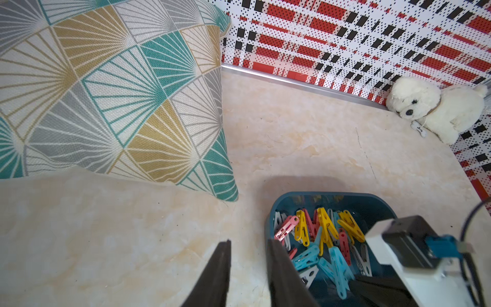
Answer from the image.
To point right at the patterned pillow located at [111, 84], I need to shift 14.5 cm left and 6.5 cm up.
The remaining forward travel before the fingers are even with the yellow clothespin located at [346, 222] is 18.1 cm.
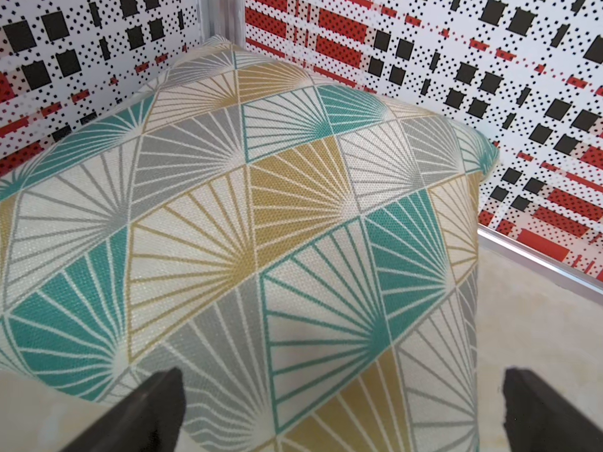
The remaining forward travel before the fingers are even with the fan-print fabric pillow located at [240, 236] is 10.5 cm.
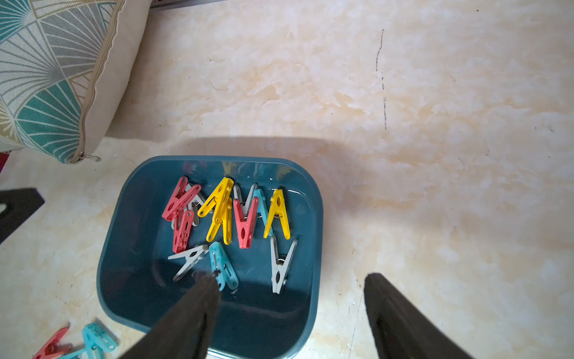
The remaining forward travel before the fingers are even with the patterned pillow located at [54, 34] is 23.8 cm.
